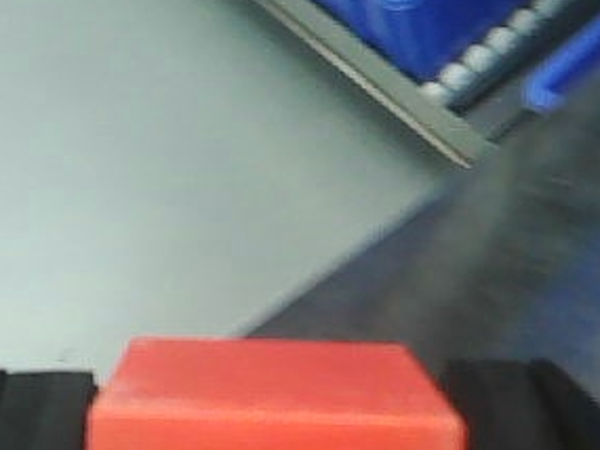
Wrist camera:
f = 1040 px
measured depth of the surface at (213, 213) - 43.2 inches.
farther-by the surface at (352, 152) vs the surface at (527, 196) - 31.5 inches.
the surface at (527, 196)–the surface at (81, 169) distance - 33.3 inches.
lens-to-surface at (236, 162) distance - 44.2 inches.
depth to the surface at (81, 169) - 44.6 inches.
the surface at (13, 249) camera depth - 44.5 inches.
